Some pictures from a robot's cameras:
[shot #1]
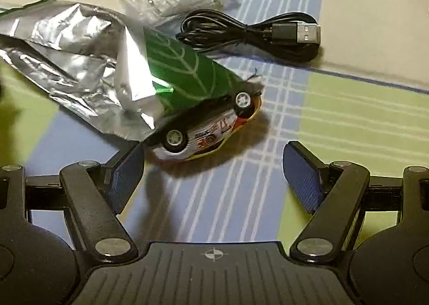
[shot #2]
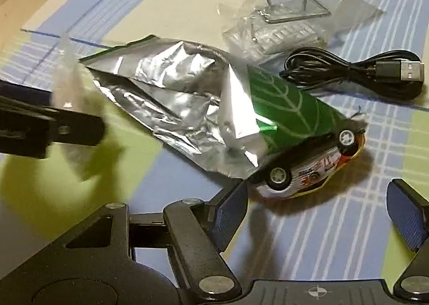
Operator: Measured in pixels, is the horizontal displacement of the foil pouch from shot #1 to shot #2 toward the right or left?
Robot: right
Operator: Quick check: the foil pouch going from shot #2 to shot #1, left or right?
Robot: left
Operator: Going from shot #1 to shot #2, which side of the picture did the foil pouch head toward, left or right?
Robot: right
